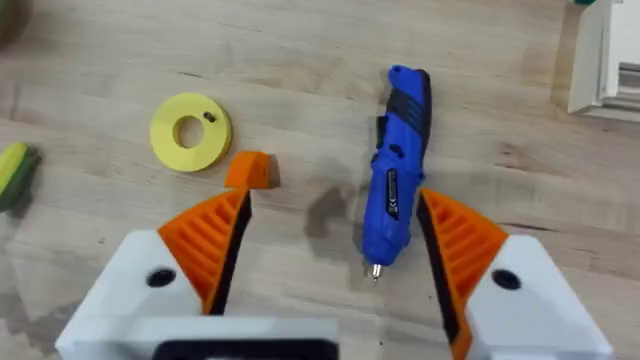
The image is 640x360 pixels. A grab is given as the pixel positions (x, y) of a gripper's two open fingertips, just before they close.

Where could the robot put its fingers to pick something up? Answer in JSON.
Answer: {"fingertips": [[193, 132], [210, 89]]}

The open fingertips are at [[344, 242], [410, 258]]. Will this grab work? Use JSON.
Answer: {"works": false, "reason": "off_balance"}

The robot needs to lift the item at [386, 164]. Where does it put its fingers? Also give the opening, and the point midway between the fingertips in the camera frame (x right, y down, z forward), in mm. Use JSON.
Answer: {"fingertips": [[359, 162], [434, 170]], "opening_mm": 78, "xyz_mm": [76, -8, 387]}

